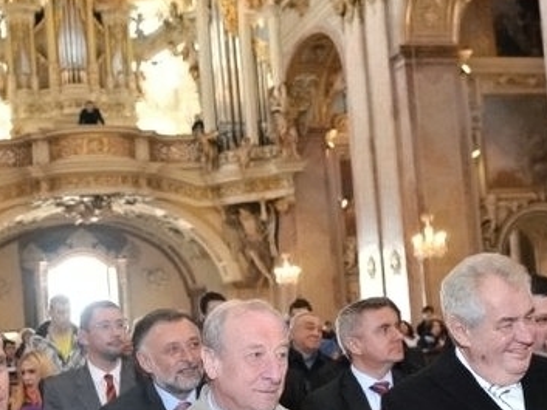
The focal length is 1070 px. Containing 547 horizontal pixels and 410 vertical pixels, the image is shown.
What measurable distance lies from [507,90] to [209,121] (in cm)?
671

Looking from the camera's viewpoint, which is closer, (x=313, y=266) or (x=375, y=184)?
(x=375, y=184)

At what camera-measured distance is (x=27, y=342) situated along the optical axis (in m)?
8.20

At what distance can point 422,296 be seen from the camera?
16.0 m

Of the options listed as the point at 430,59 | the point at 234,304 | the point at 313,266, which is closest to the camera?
the point at 234,304

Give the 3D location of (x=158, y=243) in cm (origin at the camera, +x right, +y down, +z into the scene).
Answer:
(-279, 94, 2604)

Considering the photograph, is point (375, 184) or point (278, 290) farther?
point (278, 290)

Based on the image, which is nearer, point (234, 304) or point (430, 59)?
point (234, 304)

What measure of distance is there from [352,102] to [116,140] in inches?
245

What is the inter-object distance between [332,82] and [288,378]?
1682 cm

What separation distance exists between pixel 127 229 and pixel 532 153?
10501 mm

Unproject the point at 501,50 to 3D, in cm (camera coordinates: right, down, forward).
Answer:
(407, -276, 2010)

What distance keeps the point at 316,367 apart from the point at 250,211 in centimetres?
1539

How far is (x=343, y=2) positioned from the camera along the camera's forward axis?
18.2 metres

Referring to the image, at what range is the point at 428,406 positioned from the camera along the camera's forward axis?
9.74 ft

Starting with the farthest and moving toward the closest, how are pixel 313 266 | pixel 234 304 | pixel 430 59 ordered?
pixel 313 266, pixel 430 59, pixel 234 304

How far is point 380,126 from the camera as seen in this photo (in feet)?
56.4

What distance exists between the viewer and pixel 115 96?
24.3m

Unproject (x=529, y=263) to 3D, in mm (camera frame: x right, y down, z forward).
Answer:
(4973, 1174, 21554)

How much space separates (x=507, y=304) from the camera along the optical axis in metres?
3.00

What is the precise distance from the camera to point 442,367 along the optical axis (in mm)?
3049

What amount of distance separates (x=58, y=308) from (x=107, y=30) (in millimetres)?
17711

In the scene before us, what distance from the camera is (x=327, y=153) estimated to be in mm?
23032
